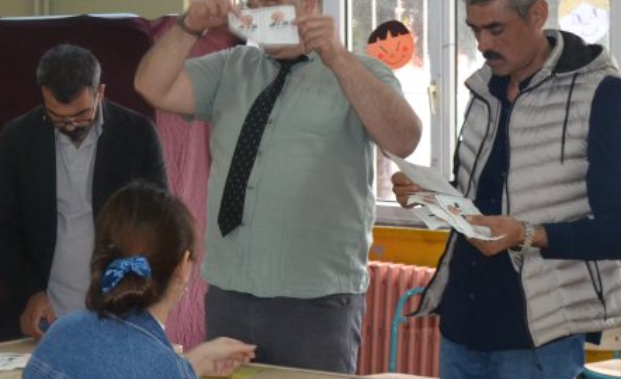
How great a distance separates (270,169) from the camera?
3193 millimetres

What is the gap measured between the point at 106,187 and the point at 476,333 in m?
1.26

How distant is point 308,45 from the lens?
10.1ft

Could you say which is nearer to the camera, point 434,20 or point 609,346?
point 609,346

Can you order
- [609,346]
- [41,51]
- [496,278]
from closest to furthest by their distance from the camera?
[496,278] → [609,346] → [41,51]

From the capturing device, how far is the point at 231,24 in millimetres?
3138

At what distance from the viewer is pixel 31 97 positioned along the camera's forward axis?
6.18 metres

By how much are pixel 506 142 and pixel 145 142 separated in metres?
1.23

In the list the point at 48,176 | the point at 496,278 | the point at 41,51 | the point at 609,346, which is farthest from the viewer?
the point at 41,51

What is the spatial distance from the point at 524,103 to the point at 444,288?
427mm

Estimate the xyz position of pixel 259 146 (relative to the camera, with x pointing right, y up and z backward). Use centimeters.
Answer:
(-12, 10, -322)

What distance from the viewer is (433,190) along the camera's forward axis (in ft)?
9.19

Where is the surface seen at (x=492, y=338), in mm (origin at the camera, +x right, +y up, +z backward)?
(371, -306, -2897)

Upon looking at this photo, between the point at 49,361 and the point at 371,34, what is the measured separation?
4.48 m

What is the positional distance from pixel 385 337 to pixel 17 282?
8.42 feet

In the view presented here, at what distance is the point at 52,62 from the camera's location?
371 cm

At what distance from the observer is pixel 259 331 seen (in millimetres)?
3234

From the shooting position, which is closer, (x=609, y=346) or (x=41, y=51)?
(x=609, y=346)

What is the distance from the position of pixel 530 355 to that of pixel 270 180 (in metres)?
0.71

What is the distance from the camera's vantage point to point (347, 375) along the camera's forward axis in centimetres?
316

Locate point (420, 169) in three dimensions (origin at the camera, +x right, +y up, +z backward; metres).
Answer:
(0.22, 0.04, -2.84)

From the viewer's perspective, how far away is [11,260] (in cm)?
383

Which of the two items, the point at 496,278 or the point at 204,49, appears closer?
the point at 496,278
